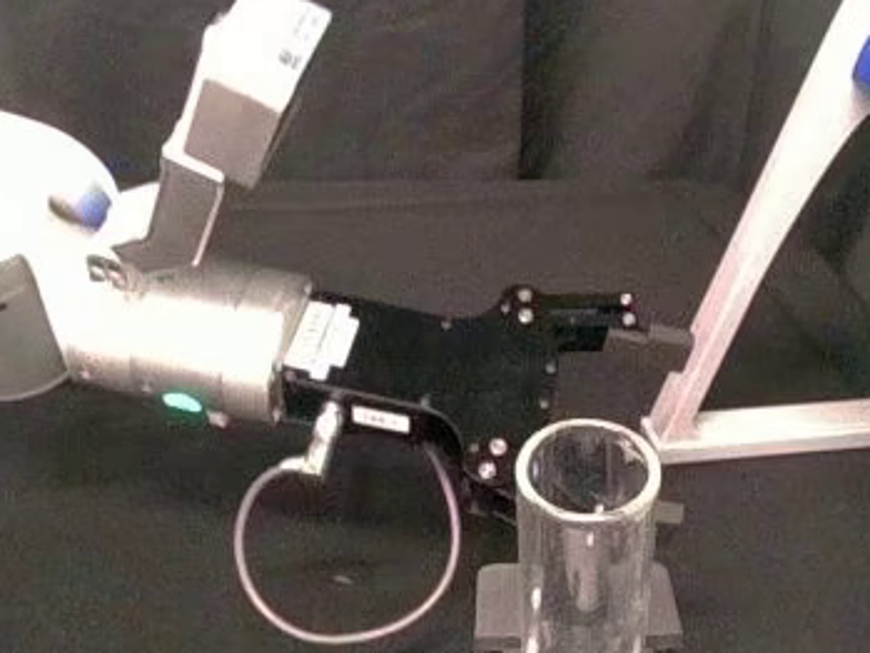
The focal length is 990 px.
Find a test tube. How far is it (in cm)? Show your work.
Pixel: (587, 472)
Edge pixels: (522, 606), (646, 606)
Apparent size = 646 - 522 = 124 px
Real size ≈ 1.6 cm
Distance = focal length × real size / apparent size = 990 × 1.6 / 124 = 12.8 cm
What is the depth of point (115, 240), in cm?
32.0
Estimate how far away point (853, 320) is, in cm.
64.6
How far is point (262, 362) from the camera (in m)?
0.346
